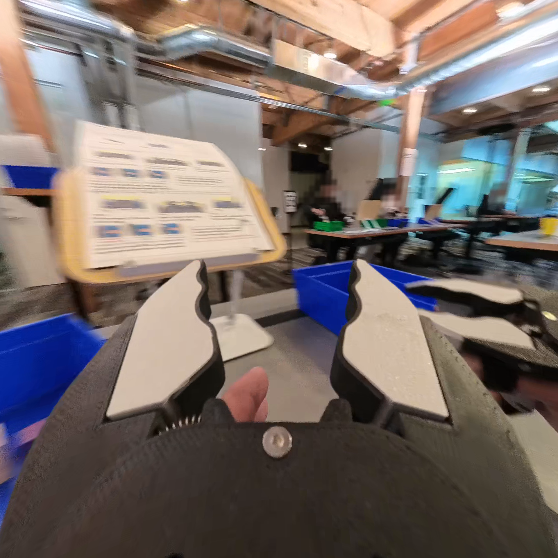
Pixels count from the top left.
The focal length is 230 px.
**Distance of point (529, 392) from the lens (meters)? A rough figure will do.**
0.18

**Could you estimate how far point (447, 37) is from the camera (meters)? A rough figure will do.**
3.26

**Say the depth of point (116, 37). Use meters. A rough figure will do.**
2.14

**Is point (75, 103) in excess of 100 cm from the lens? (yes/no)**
yes

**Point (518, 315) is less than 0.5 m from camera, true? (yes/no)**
yes

